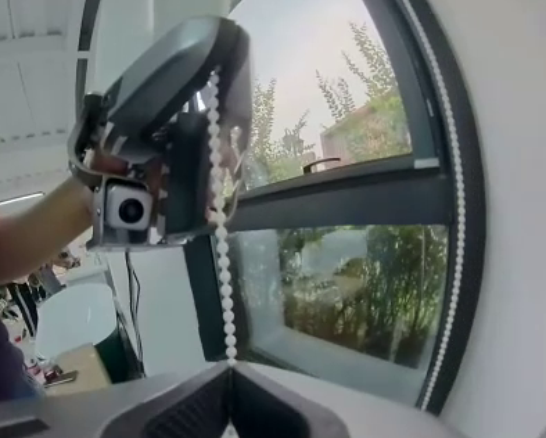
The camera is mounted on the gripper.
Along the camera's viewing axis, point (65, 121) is 1.939 meters out.
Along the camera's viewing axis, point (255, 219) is 0.496 meters out.
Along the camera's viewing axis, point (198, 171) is 0.135 meters out.
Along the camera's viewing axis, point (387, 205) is 0.306 meters out.
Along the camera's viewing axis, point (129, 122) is 0.104 meters out.
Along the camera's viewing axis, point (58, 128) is 1.986 meters out.
